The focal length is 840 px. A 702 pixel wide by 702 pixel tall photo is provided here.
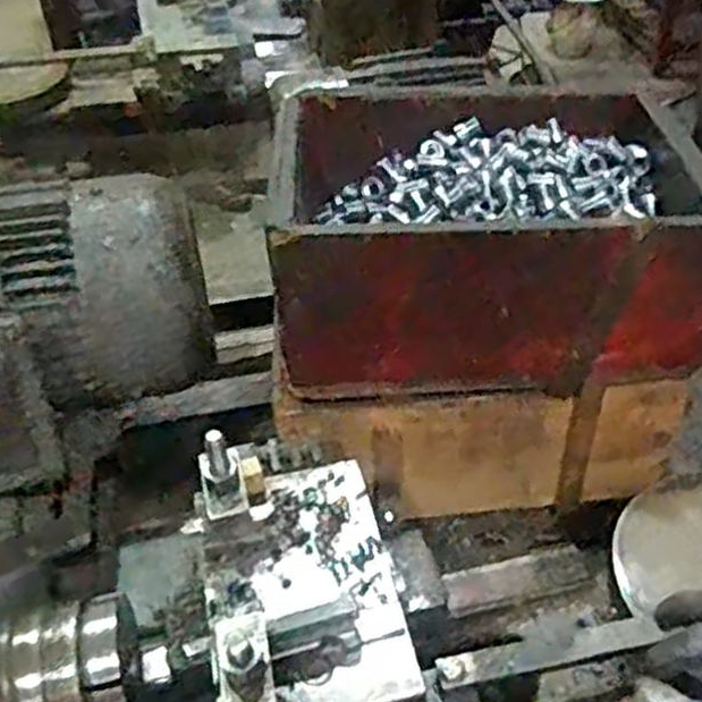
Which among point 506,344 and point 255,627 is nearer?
point 255,627

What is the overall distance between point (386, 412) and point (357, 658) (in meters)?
0.245

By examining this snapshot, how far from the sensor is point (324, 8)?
4.110 feet

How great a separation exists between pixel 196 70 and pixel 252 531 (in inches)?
32.37

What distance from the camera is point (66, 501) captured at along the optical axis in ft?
2.364

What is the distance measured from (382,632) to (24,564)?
0.333 metres

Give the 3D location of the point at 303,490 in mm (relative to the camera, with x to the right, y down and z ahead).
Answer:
(-31, 94, 578)

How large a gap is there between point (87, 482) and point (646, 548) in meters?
0.457

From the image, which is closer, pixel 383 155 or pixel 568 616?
pixel 568 616

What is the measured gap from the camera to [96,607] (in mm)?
462

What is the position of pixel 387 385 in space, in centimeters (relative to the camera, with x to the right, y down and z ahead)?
(3.1, 2.7, 67.7)

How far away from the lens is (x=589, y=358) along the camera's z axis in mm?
663

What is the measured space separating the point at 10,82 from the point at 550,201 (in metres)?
0.910

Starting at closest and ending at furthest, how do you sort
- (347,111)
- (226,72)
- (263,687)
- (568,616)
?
(263,687), (568,616), (347,111), (226,72)

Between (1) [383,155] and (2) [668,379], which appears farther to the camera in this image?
(1) [383,155]

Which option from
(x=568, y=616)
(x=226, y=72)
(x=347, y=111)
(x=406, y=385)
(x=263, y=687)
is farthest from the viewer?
(x=226, y=72)

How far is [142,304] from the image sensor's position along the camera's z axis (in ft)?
2.267

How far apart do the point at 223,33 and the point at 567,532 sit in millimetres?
860

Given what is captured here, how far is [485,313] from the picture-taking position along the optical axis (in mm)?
635

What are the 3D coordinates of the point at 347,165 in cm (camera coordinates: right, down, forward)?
(-0.1, -17.2, 78.3)

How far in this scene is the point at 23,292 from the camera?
67.1 cm

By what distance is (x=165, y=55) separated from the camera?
3.919 feet

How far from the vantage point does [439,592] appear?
58.5 cm
